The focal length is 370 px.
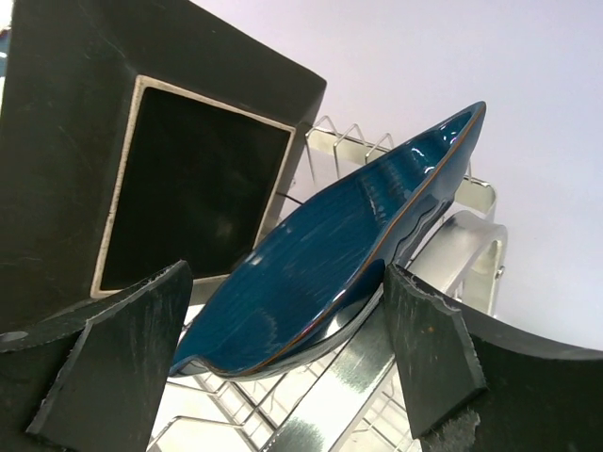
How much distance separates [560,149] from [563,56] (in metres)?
0.08

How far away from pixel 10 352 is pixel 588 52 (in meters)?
0.35

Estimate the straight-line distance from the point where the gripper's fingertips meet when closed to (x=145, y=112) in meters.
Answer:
0.10

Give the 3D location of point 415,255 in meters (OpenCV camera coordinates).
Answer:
(0.051, 0.011, 0.166)

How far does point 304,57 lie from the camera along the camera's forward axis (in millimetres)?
458

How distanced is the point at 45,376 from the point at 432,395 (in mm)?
86

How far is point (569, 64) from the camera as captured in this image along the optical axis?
0.878ft

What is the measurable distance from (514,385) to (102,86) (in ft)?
0.61

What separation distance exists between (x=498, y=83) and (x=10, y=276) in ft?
1.23

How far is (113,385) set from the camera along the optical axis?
8.8cm

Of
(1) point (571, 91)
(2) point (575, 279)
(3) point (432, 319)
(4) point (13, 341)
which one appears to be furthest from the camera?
(2) point (575, 279)

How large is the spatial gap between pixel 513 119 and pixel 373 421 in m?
0.37

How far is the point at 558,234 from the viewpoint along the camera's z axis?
0.37m

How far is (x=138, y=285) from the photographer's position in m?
0.12

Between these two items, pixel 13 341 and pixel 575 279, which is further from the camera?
pixel 575 279

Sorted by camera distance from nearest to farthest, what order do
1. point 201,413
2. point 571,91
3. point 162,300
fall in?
1. point 162,300
2. point 571,91
3. point 201,413

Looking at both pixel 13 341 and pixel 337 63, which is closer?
pixel 13 341

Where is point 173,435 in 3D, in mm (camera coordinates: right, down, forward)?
(-199, 317, 568)

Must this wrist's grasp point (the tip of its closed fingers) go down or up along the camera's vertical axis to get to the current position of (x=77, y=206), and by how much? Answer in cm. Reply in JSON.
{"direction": "up", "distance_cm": 2.9}

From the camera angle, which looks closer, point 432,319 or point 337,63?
point 432,319

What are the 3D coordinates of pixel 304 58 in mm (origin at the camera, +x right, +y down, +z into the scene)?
(4, -217, 460)

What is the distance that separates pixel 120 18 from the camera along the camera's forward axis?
161mm

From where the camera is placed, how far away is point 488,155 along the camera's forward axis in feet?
1.22

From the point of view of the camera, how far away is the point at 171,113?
188 mm

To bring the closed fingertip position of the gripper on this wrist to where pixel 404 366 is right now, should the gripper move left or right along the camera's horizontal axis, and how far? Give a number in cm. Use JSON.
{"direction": "right", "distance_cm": 4.0}

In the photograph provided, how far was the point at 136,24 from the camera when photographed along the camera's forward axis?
0.17m

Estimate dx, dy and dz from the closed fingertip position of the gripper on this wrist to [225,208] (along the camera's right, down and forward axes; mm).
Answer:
(-45, -32, 98)
